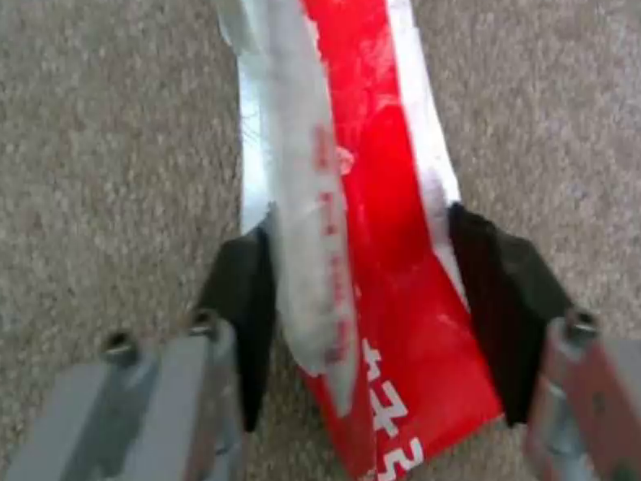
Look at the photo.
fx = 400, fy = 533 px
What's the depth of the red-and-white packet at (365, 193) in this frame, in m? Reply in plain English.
Measured from the camera, the red-and-white packet at (365, 193) is 0.123 m away.
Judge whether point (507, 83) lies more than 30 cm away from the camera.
No
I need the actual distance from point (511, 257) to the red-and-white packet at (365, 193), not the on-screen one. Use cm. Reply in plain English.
The 3D distance between point (511, 257) and the red-and-white packet at (365, 193) comes to 4.5 cm.
